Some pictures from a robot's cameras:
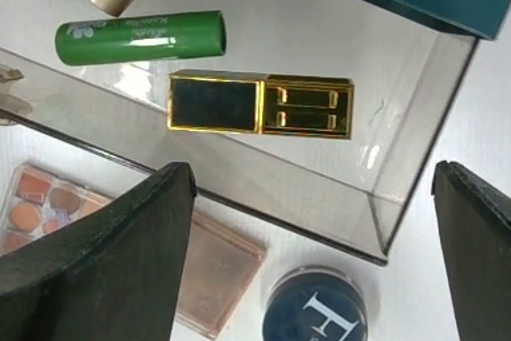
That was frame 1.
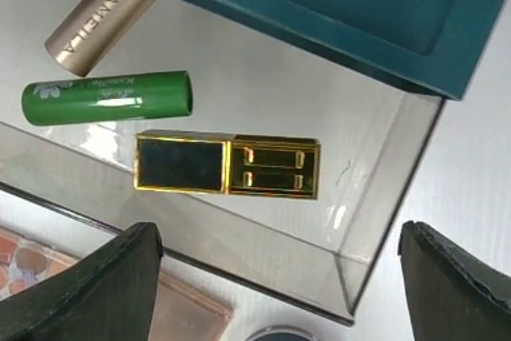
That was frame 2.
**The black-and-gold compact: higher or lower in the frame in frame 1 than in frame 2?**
higher

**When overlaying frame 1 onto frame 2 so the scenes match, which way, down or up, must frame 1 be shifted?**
down

